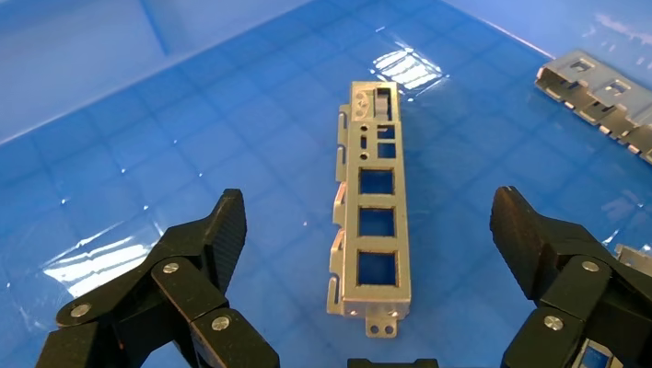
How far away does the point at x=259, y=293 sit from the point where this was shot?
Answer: I'd estimate 7 in.
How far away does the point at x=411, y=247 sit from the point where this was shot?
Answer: I'd estimate 7 in.
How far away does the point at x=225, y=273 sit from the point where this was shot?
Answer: I'd estimate 5 in.
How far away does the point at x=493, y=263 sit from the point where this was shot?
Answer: I'd estimate 7 in.
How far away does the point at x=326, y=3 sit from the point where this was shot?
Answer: I'd estimate 12 in.
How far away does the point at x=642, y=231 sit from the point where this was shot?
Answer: I'd estimate 7 in.
